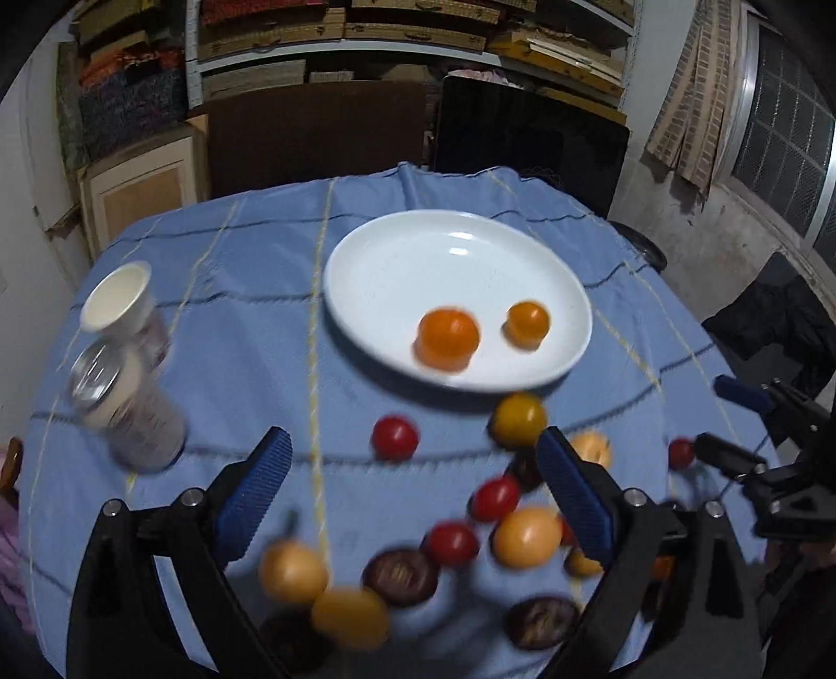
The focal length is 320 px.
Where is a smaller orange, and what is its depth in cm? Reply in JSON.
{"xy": [529, 322], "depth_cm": 25.6}
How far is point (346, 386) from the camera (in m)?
0.239
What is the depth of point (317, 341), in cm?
26.5
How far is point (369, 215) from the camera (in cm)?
41.4
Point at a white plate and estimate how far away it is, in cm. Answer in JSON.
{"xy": [397, 272], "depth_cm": 32.6}
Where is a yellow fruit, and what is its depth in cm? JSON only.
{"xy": [519, 418], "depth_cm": 20.0}
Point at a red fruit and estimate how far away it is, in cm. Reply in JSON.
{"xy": [395, 436], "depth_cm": 19.2}
